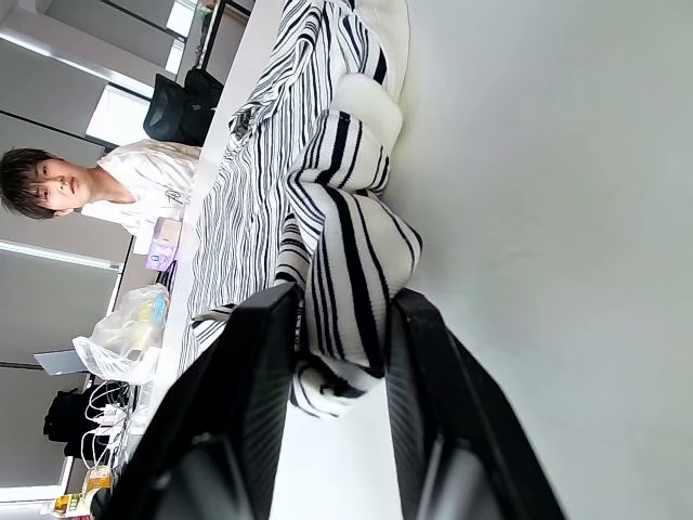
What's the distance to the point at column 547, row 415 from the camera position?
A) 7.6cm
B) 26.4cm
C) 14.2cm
A
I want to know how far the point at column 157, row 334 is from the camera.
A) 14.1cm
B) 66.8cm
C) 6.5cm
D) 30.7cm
B
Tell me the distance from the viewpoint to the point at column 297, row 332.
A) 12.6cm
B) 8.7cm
B
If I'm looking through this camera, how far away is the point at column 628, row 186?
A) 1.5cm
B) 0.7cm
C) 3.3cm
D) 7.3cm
D
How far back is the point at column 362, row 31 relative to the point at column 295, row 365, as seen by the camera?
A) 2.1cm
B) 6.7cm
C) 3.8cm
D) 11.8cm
B
